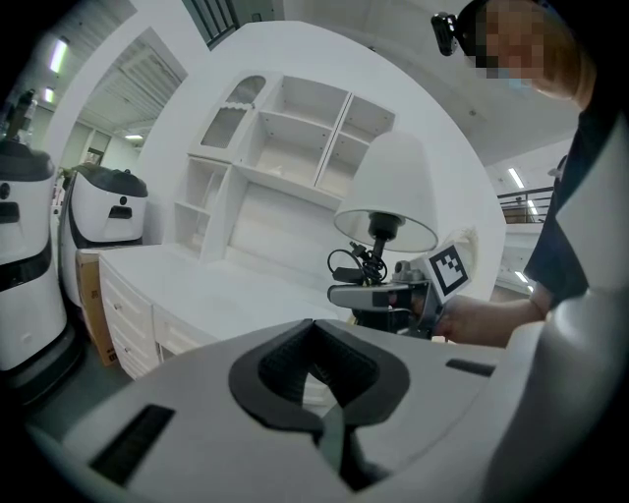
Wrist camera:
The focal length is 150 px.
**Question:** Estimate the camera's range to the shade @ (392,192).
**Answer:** 15.5 cm

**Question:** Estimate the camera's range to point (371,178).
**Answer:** 17.5 cm

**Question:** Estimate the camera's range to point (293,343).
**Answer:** 8.1 cm

